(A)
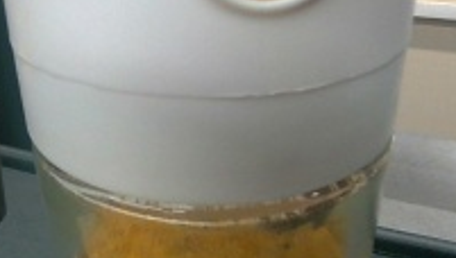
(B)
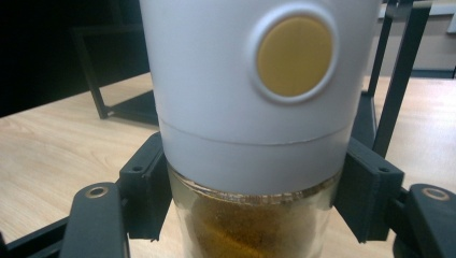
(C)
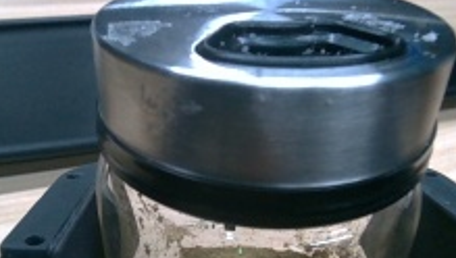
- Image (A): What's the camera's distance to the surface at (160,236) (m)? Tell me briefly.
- Looks like 0.075 m.
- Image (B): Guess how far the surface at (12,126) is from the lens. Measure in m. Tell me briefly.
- That's 0.395 m.
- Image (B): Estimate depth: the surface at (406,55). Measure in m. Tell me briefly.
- Roughly 0.164 m from the viewpoint.
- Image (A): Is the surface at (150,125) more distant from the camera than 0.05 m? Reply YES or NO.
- YES
